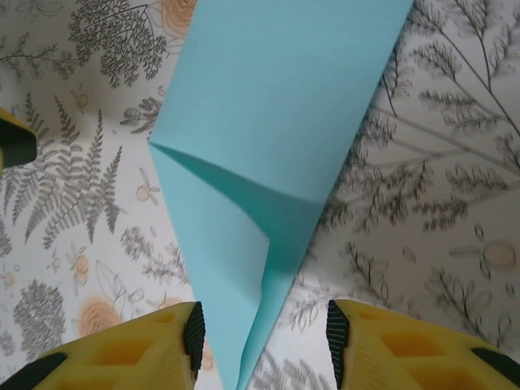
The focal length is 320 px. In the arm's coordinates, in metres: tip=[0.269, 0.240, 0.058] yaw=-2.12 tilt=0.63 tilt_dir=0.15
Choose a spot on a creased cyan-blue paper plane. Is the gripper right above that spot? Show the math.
Creased cyan-blue paper plane: pixel (275, 80)
Where the gripper would land: (310, 281)
Offset right in the image ~ -0.013 m
Offset up in the image ~ 0.086 m
Image right, in the arm's axes = (cos(yaw), sin(yaw)) = (cos(-2.12), sin(-2.12)) = (-0.522, -0.853)
Image up, in the arm's axes = (-sin(yaw), cos(yaw)) = (0.853, -0.522)
Move = offset right * image right + offset up * image up = -0.013 * (-0.522, -0.853) + 0.086 * (0.853, -0.522) = (0.080, -0.034) m
Goal = tip + move = (0.269, 0.240) + (0.080, -0.034) = (0.349, 0.206) m
Length of the move = sqrt(0.080**2 + (-0.034)**2) = 0.087 m
Lined up (within 0.02 m)? 0.087 >= 0.02, so no
